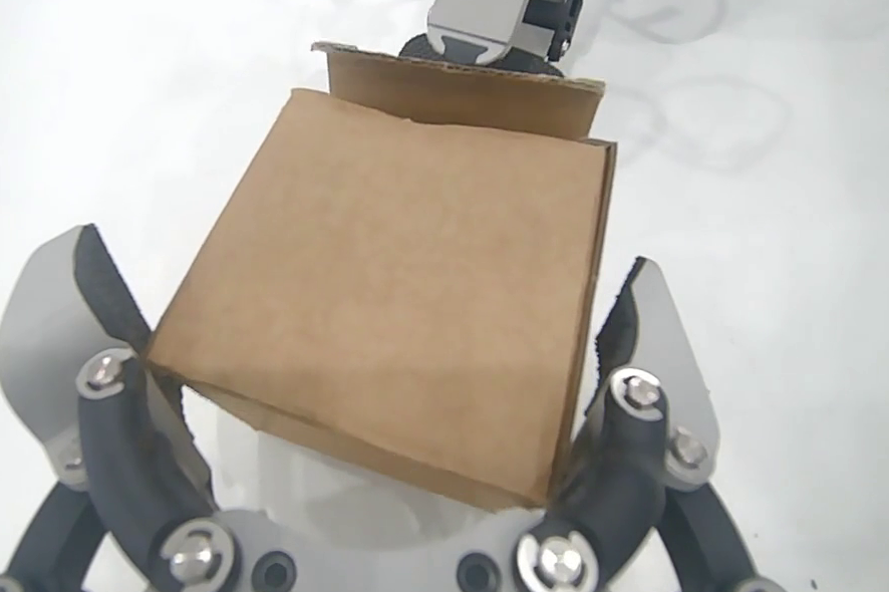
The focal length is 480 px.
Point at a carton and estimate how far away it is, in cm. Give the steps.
Location: (390, 282)
Opposite edges: (193, 263), (587, 333)
Size in pixels = √((587 − 193)² + (333 − 263)²) = 400 px
True size ≈ 8.5 cm
Depth = focal length × true size ÷ size in pixels = 480 × 8.5 ÷ 400 = 10.2 cm
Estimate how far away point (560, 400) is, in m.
0.088
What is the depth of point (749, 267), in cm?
17.6
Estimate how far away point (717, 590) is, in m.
0.064
